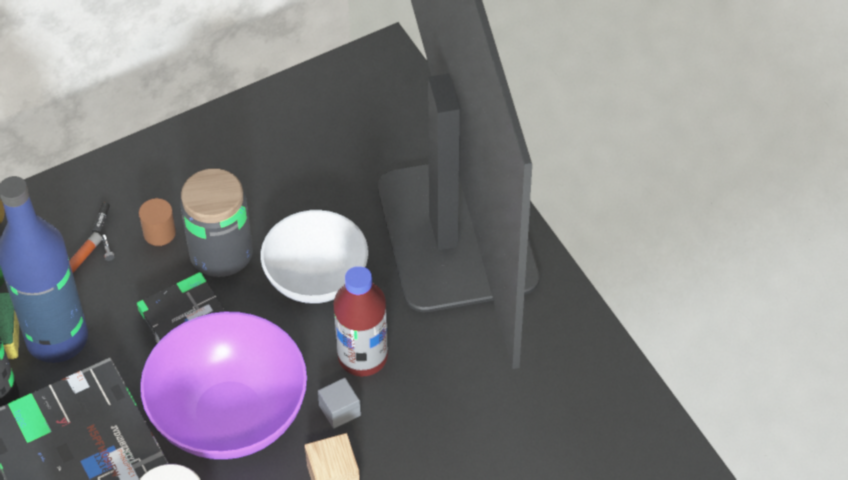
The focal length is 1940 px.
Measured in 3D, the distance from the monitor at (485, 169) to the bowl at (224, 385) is 0.45m.
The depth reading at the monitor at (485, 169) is 2.09m.
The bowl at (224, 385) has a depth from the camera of 2.31m.
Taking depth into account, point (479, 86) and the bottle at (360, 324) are 0.35m apart.
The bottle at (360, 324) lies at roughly 2.23m from the camera.
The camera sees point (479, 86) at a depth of 2.03m.
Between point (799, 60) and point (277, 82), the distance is 1.40m.
